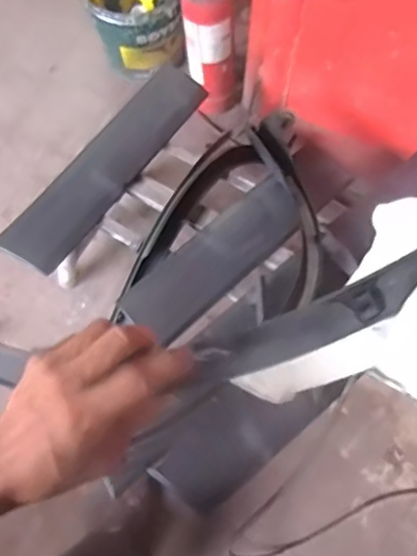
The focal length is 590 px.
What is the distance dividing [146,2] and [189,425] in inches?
43.88

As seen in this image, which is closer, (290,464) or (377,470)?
(290,464)

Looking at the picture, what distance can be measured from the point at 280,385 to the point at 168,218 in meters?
0.710

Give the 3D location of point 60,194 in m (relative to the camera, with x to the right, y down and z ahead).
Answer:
(-0.310, -0.175, 1.225)

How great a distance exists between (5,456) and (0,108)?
1.606 m

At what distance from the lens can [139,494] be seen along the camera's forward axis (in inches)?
53.12

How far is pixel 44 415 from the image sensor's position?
38.4 cm

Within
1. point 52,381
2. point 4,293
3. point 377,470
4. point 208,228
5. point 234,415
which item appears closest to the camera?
point 52,381

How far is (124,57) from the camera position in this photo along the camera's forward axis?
1.677 meters

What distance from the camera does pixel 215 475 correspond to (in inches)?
41.27

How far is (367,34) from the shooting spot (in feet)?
4.014

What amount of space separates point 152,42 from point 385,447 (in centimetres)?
123.6

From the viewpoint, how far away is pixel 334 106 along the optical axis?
1415mm

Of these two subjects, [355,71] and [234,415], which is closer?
[234,415]

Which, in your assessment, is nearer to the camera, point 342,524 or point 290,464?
point 290,464

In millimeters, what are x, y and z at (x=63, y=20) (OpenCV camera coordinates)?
(-467, -830, 1862)

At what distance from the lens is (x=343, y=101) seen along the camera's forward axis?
1.398m

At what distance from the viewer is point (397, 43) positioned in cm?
120.8

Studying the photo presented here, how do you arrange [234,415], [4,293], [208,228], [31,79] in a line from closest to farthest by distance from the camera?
1. [234,415]
2. [208,228]
3. [4,293]
4. [31,79]

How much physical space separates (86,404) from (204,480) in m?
0.729

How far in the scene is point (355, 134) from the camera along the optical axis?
1.439m

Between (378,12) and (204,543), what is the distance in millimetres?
1104

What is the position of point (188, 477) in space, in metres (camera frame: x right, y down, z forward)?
(-0.035, 0.349, 1.048)
